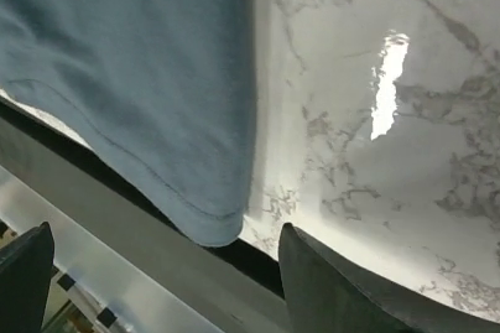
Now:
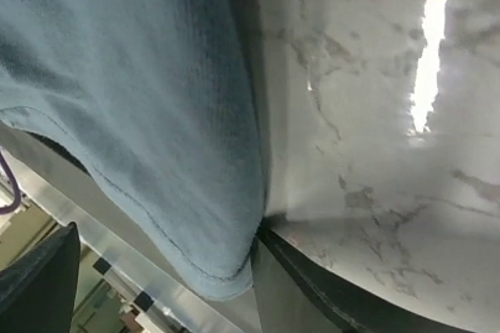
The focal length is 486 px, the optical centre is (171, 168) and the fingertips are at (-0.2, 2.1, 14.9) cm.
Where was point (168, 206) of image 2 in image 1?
[167, 149]
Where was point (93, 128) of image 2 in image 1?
[98, 91]
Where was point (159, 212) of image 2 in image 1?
[157, 159]
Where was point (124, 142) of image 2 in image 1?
[127, 99]
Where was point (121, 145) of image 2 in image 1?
[124, 103]
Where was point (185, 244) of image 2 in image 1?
[180, 184]
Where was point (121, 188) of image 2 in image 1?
[121, 145]
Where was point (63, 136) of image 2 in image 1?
[64, 108]
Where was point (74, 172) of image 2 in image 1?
[57, 165]
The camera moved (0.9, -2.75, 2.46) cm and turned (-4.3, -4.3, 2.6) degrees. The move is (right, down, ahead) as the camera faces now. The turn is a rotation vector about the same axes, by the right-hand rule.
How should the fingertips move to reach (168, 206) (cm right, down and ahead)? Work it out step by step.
Same point in image 1: (167, 149)
Lens distortion: small
Without the rotation = (167, 149) rotated by (4.3, 4.3, -2.6) degrees = (202, 112)
Parallax in y = 112 - 206 = -94 px
Pixels from centre = 112 - 168 = -56 px
Depth = (focal length * move down - pixels from centre * move ahead) / parallax = (486 * (-2.75) - (-56) * 2.46) / (-94) = (-1336.5 - (-137.76)) / (-94) = -1198.74 / (-94) = 12.8 cm
Right of the camera = (x - centre x) * depth / focal length = (168 - 171) * 12.8 / 486 = -0.1 cm
Down from the camera = (y - centre y) * depth / focal length = (206 - 168) * 12.8 / 486 = 1.0 cm
Offset = (right, down, depth) - fingertips = (-0.1, 1.0, 12.8) - (-0.2, 2.1, 14.9) = (0.1, -1.1, -2.1) cm
Between the fingers? no
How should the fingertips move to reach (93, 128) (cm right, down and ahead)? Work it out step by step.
Same point in image 1: (98, 91)
Lens distortion: small
Without the rotation = (98, 91) rotated by (4.3, 4.3, -2.6) degrees = (130, 57)
Parallax in y = 57 - 128 = -71 px
Pixels from centre = 57 - 168 = -111 px
Depth = (focal length * move down - pixels from centre * move ahead) / parallax = (486 * (-2.75) - (-111) * 2.46) / (-71) = (-1336.5 - (-273.06)) / (-71) = -1063.44 / (-71) = 15.0 cm
Right of the camera = (x - centre x) * depth / focal length = (93 - 171) * 15.0 / 486 = -2.4 cm
Down from the camera = (y - centre y) * depth / focal length = (128 - 168) * 15.0 / 486 = -1.2 cm
Offset = (right, down, depth) - fingertips = (-2.4, -1.2, 15.0) - (-0.2, 2.1, 14.9) = (-2.2, -3.3, 0.1) cm
Between the fingers? no
